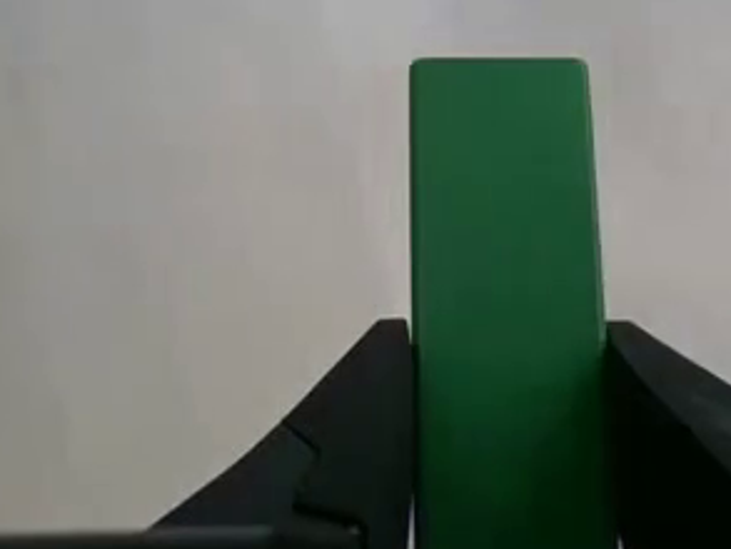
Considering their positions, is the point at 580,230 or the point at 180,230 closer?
the point at 580,230

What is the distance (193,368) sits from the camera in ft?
1.077

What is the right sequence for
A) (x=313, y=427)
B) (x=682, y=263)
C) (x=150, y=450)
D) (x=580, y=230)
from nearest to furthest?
(x=313, y=427) → (x=580, y=230) → (x=682, y=263) → (x=150, y=450)

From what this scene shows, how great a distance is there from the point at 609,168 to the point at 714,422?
9.50 inches

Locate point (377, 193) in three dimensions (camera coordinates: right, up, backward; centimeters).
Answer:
(0.6, 3.2, -32.2)

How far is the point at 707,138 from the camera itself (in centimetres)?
29.4

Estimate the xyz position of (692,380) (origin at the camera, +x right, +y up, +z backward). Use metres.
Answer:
(0.035, -0.011, -0.085)

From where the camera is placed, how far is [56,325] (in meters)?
0.345

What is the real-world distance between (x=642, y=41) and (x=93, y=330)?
0.248 metres

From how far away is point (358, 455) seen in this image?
0.234 feet

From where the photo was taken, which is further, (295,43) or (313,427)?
(295,43)

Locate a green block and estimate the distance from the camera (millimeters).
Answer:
(505,358), 95 millimeters

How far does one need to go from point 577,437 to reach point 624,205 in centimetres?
22.3

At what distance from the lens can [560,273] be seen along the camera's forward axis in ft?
0.317

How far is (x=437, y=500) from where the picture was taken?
0.302 ft

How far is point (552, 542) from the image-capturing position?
0.294 ft

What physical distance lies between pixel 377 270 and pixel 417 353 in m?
0.221

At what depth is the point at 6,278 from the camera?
0.354 metres
